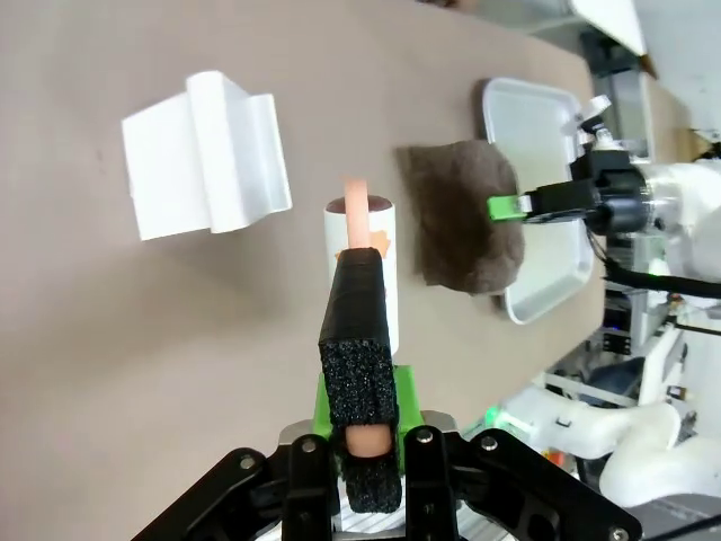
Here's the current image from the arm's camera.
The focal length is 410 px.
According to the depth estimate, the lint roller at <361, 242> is eighteen centimetres from the camera.
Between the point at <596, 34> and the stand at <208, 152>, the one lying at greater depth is the point at <596, 34>.
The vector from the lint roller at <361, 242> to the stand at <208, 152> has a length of fourteen centimetres.
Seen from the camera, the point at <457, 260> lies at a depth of forty-three centimetres.
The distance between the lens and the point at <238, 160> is twenty-six centimetres.
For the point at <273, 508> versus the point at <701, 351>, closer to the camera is the point at <273, 508>.
